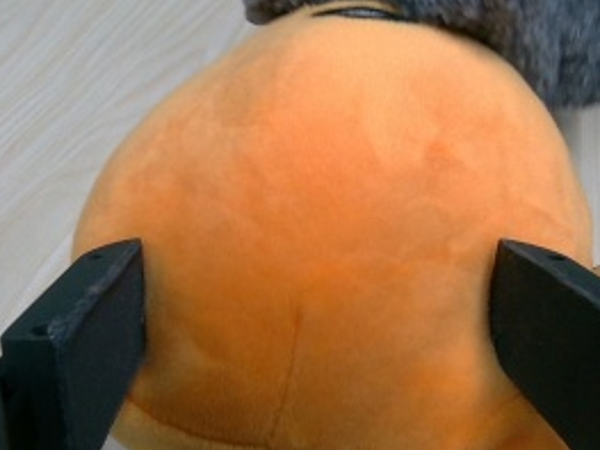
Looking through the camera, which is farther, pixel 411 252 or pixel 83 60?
pixel 83 60

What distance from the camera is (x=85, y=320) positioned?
6.8cm

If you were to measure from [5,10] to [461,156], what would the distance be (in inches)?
13.83

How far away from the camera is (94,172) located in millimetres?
223

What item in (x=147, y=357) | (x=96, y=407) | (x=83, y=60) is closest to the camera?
(x=96, y=407)

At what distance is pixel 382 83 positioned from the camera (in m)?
0.10

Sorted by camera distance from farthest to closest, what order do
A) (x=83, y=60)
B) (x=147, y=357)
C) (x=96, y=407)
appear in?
(x=83, y=60) > (x=147, y=357) > (x=96, y=407)

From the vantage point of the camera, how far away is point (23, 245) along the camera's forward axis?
7.68 inches

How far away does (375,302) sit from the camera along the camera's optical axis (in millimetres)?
85

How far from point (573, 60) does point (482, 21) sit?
0.07 metres

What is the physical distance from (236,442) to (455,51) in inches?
3.48

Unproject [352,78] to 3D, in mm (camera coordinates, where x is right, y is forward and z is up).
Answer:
(10, 94, 27)

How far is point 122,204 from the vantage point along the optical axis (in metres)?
0.10

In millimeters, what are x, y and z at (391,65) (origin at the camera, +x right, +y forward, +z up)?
(18, 98, 31)

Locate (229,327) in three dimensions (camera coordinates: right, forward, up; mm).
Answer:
(-13, 87, -18)

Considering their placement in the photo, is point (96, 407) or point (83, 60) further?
point (83, 60)

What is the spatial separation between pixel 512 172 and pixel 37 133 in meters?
0.23

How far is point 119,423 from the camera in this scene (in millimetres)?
93

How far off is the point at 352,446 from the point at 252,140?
2.20 inches

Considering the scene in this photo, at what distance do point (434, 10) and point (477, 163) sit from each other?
5.8cm

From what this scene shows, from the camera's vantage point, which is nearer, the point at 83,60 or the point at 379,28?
the point at 379,28

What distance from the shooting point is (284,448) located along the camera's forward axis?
0.283 feet

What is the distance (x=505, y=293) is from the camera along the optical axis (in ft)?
0.29
